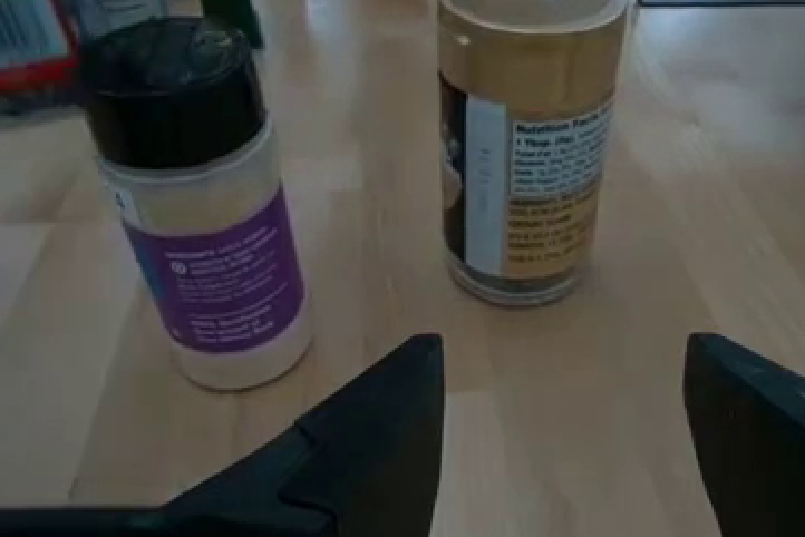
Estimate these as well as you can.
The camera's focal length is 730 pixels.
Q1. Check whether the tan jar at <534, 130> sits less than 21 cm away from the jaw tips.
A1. Yes.

